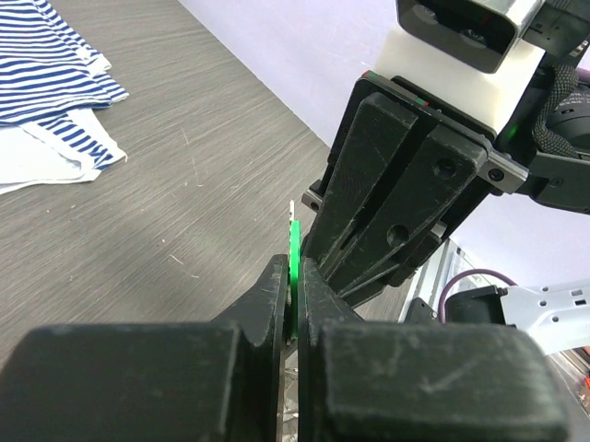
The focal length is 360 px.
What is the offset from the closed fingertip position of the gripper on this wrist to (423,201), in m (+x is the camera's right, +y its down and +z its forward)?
(0.052, -0.025, -0.008)

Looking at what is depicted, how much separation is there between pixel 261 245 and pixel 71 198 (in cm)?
21.1

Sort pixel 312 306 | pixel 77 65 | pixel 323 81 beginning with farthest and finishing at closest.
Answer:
1. pixel 323 81
2. pixel 77 65
3. pixel 312 306

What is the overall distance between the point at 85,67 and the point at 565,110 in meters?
0.481

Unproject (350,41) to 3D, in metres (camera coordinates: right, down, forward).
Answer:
(0.092, -0.300, 0.595)

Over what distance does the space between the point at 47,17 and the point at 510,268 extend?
0.828 m

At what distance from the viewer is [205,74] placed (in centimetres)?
57.9

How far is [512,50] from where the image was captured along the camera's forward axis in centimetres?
12.3

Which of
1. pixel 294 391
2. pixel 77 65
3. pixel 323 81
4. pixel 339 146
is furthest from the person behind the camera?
pixel 323 81

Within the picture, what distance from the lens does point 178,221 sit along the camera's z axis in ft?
1.334

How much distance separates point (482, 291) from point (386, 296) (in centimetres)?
15.0

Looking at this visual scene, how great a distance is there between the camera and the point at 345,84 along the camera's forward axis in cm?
63.0

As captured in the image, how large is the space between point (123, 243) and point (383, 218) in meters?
0.296

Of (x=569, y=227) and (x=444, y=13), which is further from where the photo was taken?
(x=569, y=227)

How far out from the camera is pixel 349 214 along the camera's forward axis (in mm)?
155

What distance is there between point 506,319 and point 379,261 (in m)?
0.287

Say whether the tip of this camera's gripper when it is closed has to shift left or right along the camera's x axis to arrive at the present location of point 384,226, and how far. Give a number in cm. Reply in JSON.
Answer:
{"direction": "right", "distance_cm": 3.9}

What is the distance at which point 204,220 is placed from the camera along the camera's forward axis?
426 millimetres

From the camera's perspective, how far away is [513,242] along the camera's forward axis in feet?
2.148

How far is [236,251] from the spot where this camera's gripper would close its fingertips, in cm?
28.6

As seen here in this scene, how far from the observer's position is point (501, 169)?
14.0 centimetres

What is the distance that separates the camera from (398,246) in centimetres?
15.0

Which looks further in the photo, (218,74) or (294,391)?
(218,74)

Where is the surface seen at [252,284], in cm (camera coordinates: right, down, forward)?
(-4.9, 7.0, 41.4)

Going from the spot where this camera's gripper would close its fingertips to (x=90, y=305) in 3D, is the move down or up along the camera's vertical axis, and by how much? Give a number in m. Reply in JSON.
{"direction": "down", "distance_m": 0.055}

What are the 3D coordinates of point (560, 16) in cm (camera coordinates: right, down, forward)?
(7.4, -5.8, 10.0)

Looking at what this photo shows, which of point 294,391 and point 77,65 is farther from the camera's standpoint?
point 77,65
